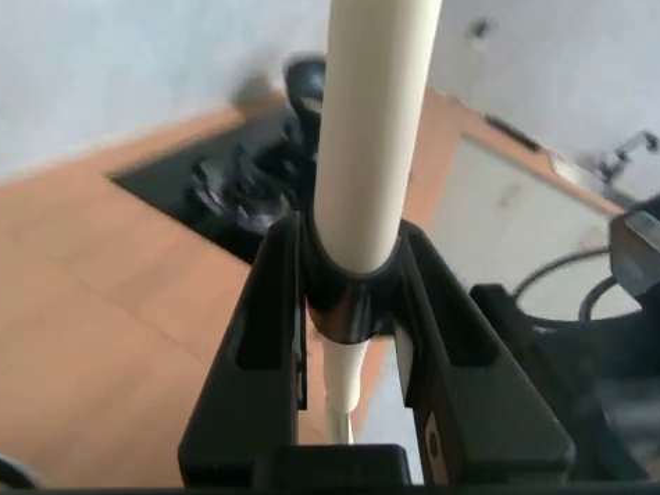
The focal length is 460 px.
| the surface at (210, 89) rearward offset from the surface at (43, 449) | 63.7 cm |
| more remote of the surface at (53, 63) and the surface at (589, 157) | The surface at (589, 157) |
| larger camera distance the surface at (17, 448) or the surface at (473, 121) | The surface at (473, 121) |
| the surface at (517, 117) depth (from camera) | 252.7 cm |
